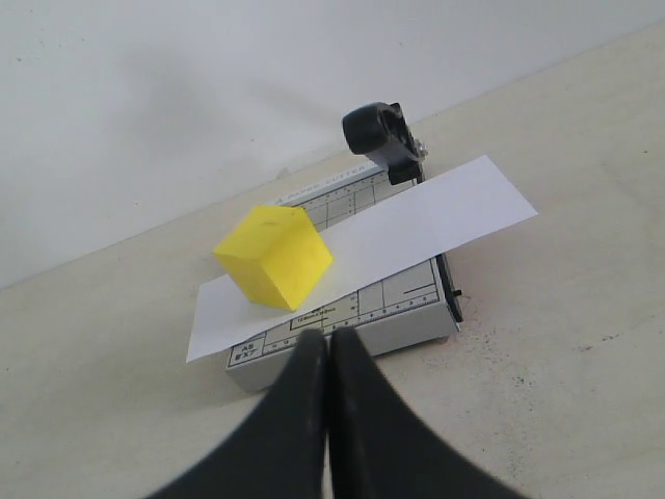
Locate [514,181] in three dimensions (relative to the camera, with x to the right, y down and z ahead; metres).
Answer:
(0.173, -0.043, 0.484)

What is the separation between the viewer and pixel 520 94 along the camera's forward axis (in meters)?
0.61

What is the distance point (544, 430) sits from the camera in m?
0.29

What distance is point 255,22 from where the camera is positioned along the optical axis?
606 millimetres

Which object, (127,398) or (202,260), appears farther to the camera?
(202,260)

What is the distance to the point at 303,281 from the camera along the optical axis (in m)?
0.42

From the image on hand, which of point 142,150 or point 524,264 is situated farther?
point 142,150

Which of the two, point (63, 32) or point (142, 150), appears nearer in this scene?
point (63, 32)

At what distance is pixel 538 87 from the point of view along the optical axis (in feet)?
1.96

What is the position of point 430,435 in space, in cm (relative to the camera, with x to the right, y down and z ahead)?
(1.5, 3.1, 7.6)

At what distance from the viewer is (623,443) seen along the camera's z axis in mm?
270

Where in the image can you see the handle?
(375,129)

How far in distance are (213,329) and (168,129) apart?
35.1 cm

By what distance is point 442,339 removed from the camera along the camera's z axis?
0.38 metres

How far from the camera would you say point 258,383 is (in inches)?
16.06

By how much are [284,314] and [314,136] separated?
33.9cm

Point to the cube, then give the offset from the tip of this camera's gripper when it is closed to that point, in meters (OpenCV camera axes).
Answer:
(275, 257), offset (-0.042, -0.008, 0.273)

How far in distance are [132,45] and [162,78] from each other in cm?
5.0

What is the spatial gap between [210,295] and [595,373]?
12.89 inches
